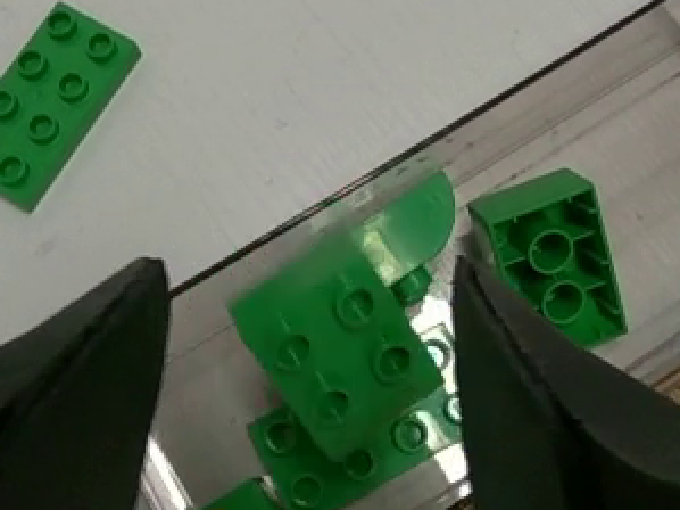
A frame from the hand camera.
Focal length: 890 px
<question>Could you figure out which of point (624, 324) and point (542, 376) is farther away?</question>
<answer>point (624, 324)</answer>
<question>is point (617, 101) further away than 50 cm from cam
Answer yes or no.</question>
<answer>no</answer>
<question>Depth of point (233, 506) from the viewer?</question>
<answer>22.8 cm</answer>
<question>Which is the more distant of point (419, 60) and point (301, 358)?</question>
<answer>point (419, 60)</answer>
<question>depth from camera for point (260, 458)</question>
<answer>25.7 cm</answer>
